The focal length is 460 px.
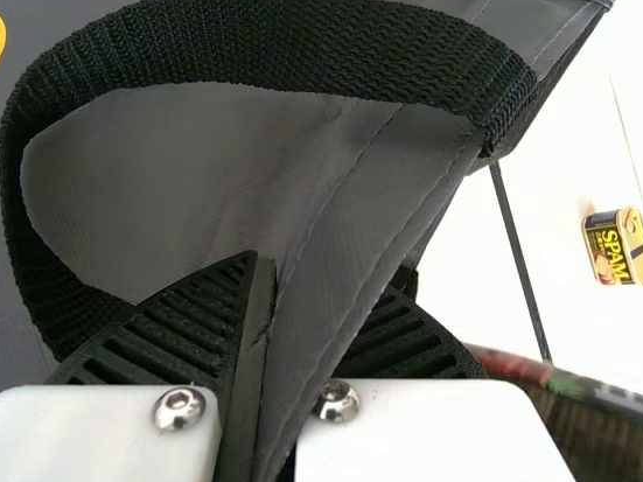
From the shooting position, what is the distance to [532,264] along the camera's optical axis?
533mm

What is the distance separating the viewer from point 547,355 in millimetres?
531

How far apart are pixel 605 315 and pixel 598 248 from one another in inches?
3.54

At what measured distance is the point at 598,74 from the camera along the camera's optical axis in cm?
64.1

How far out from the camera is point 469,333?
1.559 ft

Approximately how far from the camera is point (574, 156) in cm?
59.4

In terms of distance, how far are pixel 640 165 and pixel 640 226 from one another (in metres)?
0.137

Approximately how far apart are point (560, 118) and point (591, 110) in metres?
0.074

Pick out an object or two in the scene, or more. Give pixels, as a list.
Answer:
- bag (349, 233)

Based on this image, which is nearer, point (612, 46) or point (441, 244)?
point (441, 244)

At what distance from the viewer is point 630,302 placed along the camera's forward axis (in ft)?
2.046

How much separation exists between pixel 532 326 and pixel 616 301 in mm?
175

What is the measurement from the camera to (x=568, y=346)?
0.552 meters

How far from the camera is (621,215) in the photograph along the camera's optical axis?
559 millimetres

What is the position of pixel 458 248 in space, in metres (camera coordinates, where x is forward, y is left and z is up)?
(0.478, -0.142, -0.007)

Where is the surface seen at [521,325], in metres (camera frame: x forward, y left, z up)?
(0.513, -0.223, -0.094)
